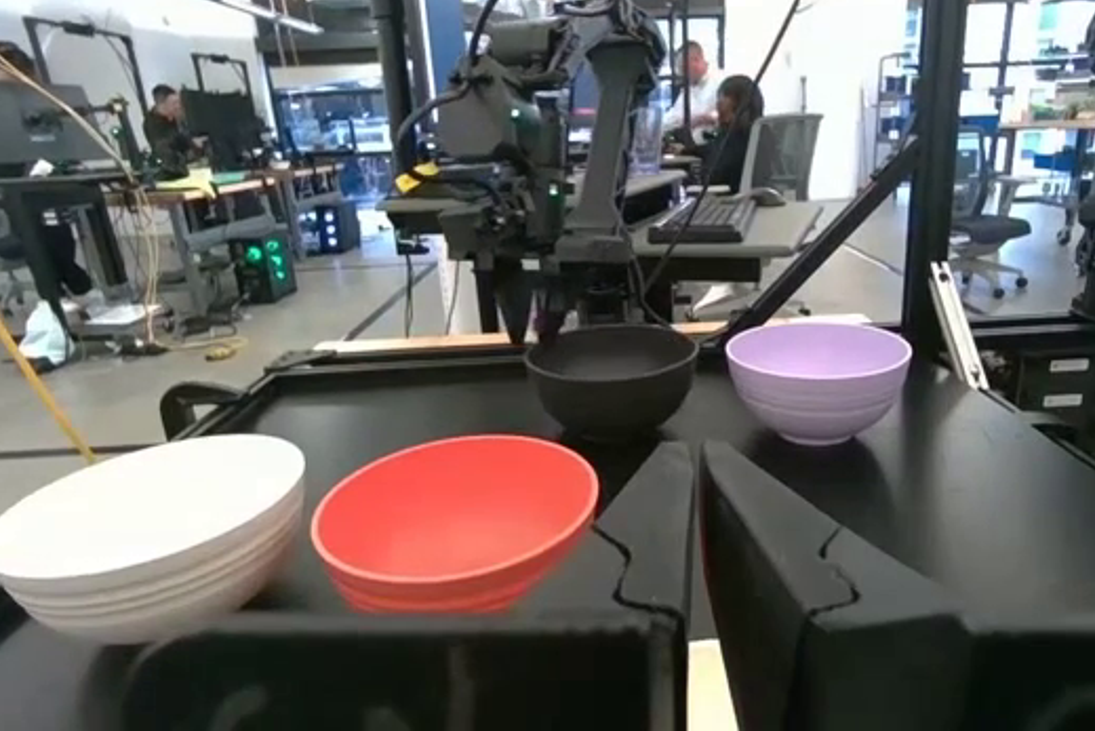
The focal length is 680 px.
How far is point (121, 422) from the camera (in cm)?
296.4
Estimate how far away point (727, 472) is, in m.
0.092
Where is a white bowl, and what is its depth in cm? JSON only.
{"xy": [144, 517], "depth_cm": 42.1}
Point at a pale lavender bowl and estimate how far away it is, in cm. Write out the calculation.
Location: (822, 405)
Endpoints: (735, 384), (902, 384)
Apparent size = 902 − 735 = 167 px
Real size ≈ 12.8 cm
Depth = focal length × real size / apparent size = 680 × 12.8 / 167 = 52.1 cm
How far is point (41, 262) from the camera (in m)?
3.771
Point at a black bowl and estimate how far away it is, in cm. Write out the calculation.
Location: (620, 386)
Endpoints: (533, 382), (691, 382)
Apparent size = 691 − 533 = 158 px
Real size ≈ 13.1 cm
Depth = focal length × real size / apparent size = 680 × 13.1 / 158 = 56.4 cm
